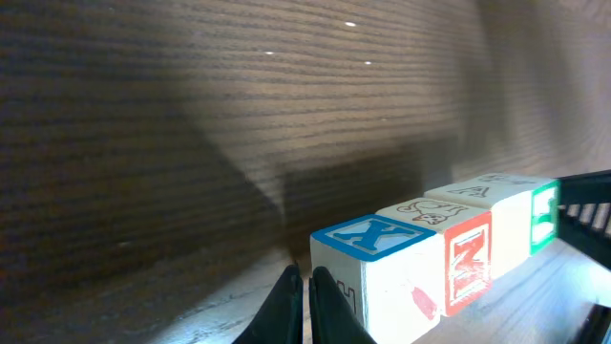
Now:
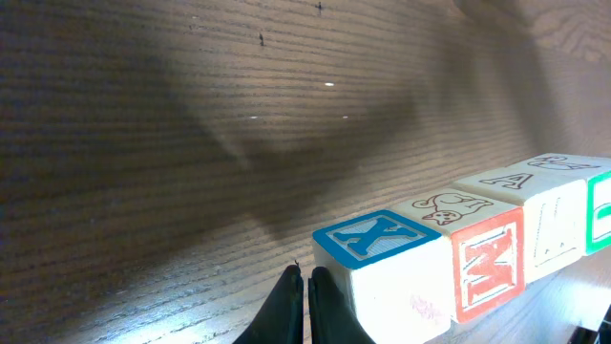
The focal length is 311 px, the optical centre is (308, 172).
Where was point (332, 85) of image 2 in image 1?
[351, 32]
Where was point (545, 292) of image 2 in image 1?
[563, 271]
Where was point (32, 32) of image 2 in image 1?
out of view
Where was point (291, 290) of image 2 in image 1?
on the gripper
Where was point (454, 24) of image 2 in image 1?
out of view
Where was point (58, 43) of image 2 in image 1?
out of view
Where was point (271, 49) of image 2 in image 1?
out of view
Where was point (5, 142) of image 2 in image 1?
out of view
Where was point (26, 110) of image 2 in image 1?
out of view
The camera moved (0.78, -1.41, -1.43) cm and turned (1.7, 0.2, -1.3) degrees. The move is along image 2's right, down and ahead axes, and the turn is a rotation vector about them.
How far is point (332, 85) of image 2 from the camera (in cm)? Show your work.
Match in image 1: (351, 32)
Lens distortion: small
With the camera's turn undone = (351, 32) rotated by (-1.7, -0.2, 1.3) degrees = (352, 44)
Parallax in y = 44 - 85 = -41 px
Pixels from centre = 44 - 172 = -128 px
Depth = (focal length * move down - pixels from centre * move ahead) / parallax = (311 * (-1.41) - (-128) * (-1.43)) / (-41) = (-438.51 - 183.04) / (-41) = -621.55 / (-41) = 15.2 cm
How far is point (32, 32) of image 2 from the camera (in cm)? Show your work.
Match in image 1: out of view, so can't triangulate
Depth by eye ≈ 8.2 cm
